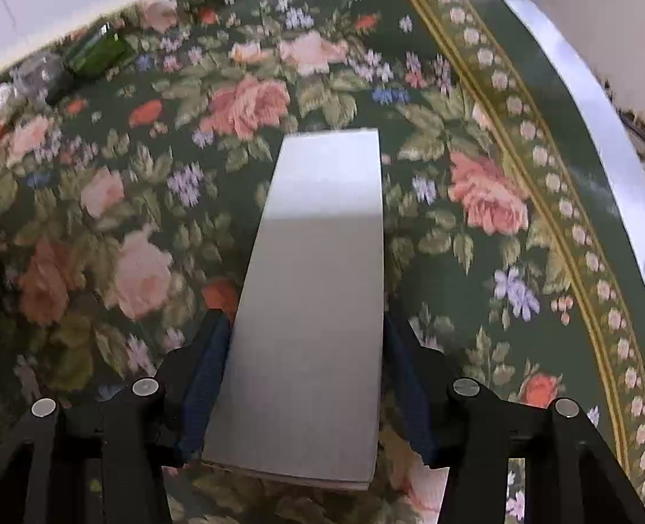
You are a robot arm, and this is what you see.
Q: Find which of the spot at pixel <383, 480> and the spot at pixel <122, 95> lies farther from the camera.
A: the spot at pixel <122, 95>
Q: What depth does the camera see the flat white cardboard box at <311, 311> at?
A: 106 millimetres
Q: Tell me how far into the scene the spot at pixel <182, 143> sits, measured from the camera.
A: 194 millimetres
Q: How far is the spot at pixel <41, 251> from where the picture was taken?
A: 164 millimetres
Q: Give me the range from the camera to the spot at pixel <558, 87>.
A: 159 millimetres
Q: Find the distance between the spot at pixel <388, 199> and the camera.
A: 175 millimetres
